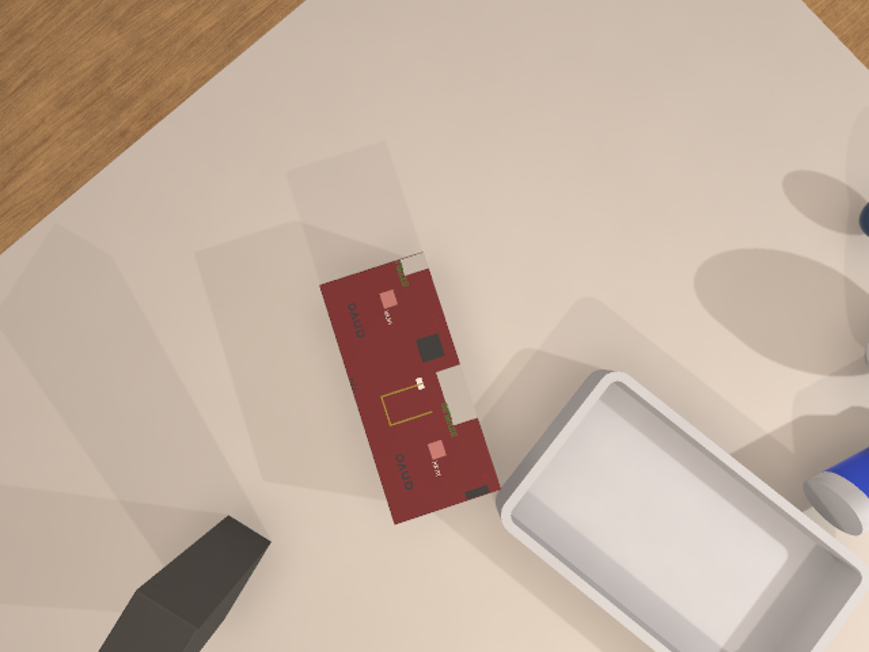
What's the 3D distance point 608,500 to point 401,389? 0.201 metres
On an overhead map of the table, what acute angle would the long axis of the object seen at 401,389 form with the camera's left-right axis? 72 deg
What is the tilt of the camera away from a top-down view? 3 deg
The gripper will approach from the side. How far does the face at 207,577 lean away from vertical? 0 deg
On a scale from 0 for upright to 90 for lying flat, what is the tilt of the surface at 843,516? 0 deg
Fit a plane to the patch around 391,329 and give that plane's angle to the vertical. 90 deg
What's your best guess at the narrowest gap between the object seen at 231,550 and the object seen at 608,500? 0.193 metres
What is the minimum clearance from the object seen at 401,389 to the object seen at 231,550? 0.113 metres
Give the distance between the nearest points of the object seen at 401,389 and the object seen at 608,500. 0.014 metres
